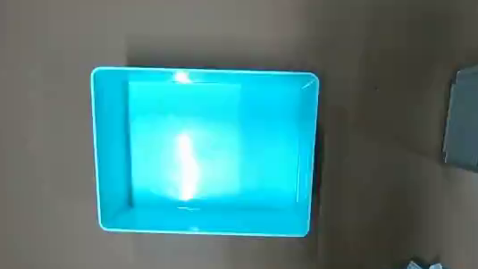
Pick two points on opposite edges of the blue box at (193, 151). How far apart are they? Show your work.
Real span: about 32.7 cm
Edges: (93, 148), (315, 155)
Span in the image = sqrt((315 - 93)^2 + (155 - 148)^2) = 222 px
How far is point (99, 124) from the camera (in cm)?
51.2
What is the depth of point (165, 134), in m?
0.60
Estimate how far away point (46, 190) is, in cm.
62.0
